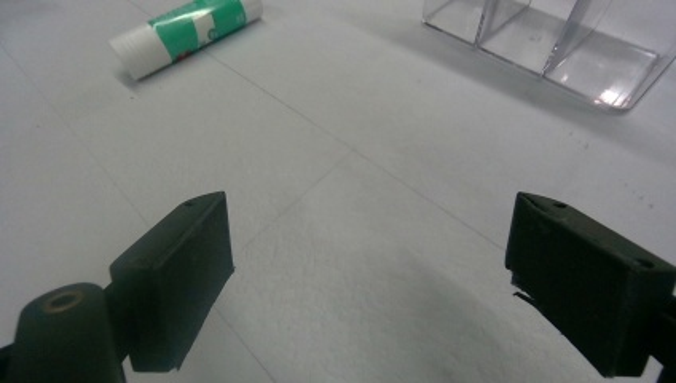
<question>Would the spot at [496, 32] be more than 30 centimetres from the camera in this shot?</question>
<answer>nope</answer>
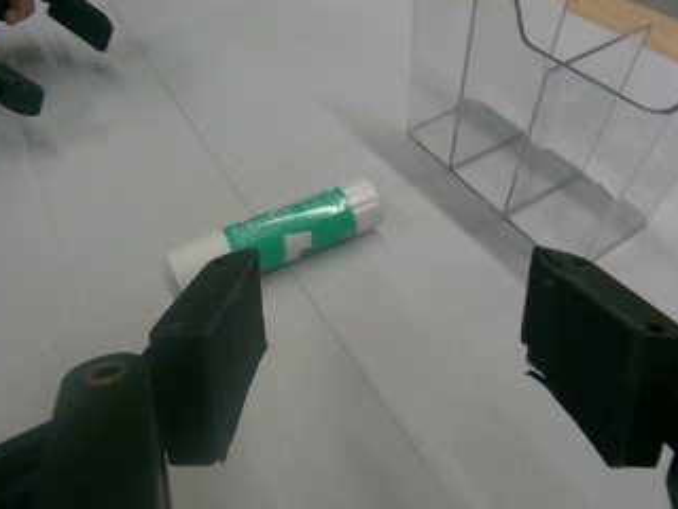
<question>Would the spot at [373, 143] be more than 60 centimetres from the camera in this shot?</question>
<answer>nope</answer>
